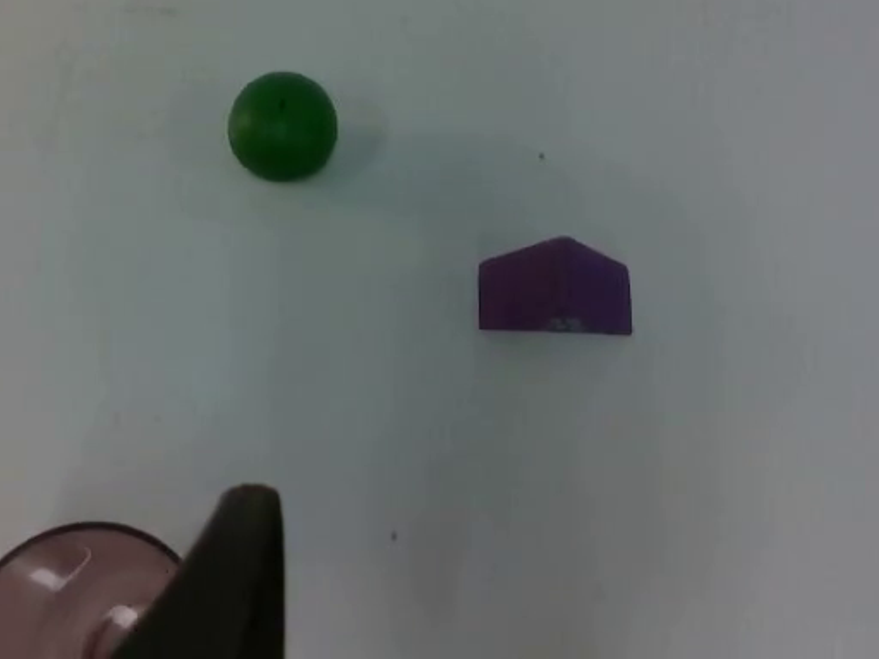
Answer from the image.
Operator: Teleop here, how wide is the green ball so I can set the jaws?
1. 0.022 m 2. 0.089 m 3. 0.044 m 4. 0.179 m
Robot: 3
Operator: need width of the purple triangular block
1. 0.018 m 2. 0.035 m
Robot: 2
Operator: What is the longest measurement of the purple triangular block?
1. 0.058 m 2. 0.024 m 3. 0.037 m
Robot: 1
